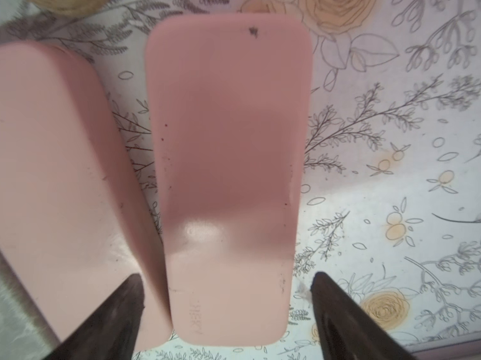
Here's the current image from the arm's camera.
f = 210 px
Would the end pink case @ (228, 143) remain out ahead of the end effector after it moves 4 cm forward?
No
The end pink case — how much sideways and how much up or down to line up? (in centimetres)
0.0 cm right, then 5.6 cm up
